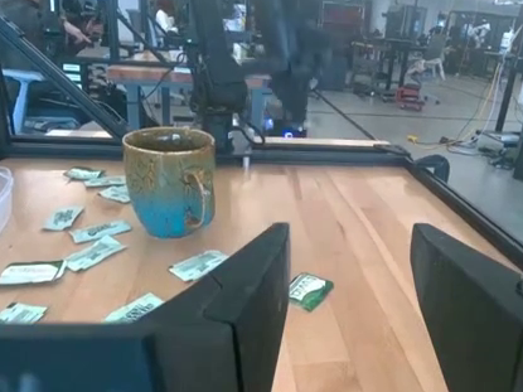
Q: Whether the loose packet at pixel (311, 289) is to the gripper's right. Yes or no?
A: No.
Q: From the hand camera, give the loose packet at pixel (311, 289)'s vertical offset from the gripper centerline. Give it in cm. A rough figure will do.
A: Down 19 cm.
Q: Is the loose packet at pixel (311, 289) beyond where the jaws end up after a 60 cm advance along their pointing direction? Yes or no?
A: No.
